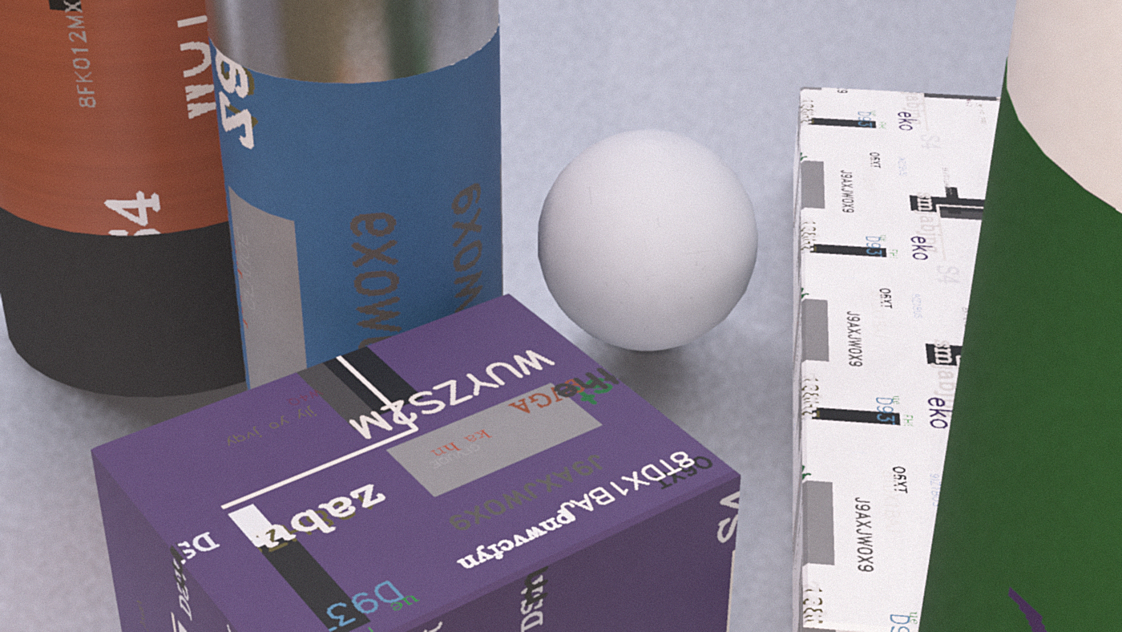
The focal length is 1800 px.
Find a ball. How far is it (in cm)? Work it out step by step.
Pixel: (647, 240)
Opposite edges: (647, 130), (647, 350)
Apparent size = 350 - 130 = 220 px
True size: about 4.7 cm
Distance from the camera = focal length * true size / apparent size = 1800 * 4.7 / 220 = 38.5 cm
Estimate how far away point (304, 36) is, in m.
0.293
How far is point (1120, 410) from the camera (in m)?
0.156
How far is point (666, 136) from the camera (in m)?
0.382
